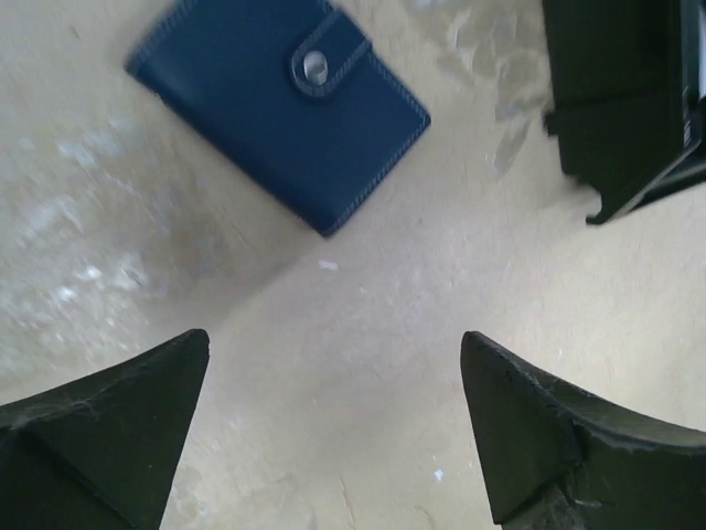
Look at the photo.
Operator: The gripper must shift which way to line up with the card holder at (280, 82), left or right?
Robot: left
Operator: Looking down the gripper's axis, how far ahead of the tips is the card holder, in inches?
Robot: 3.6
